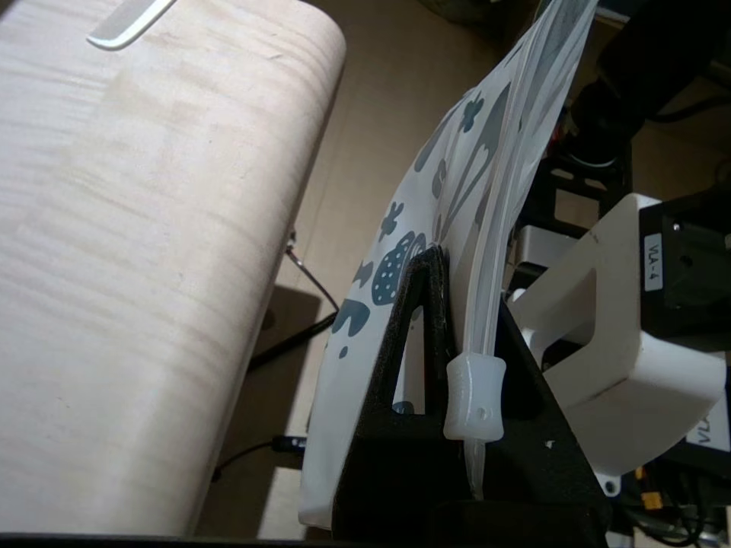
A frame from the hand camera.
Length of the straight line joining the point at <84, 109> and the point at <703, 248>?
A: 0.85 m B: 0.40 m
B: 0.40 m
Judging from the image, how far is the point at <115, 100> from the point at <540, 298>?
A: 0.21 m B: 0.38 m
B: 0.38 m
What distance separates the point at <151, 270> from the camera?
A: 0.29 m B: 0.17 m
A: 0.29 m
